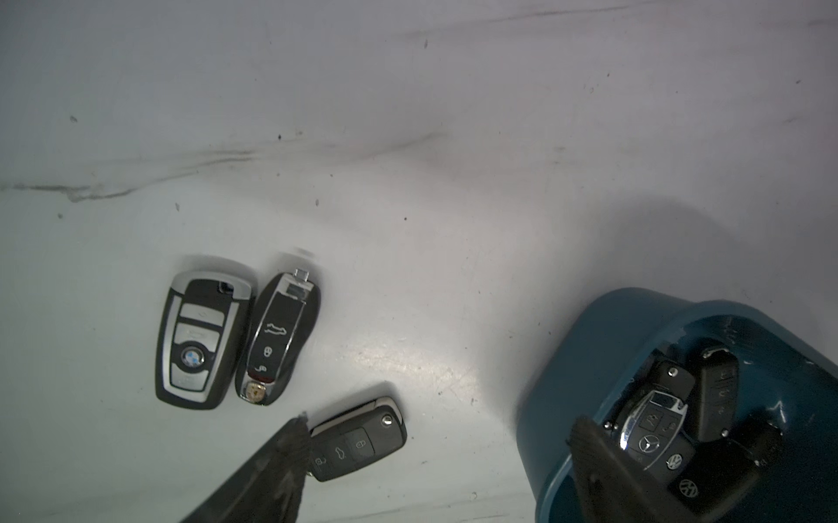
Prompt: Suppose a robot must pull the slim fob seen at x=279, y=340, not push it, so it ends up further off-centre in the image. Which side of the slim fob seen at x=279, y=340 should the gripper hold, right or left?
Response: Left

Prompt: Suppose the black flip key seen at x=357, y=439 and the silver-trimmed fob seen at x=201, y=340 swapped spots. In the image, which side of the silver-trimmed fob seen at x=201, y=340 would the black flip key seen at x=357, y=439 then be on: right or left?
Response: Left

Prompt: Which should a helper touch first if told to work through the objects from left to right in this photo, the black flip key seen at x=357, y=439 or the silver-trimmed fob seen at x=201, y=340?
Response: The silver-trimmed fob

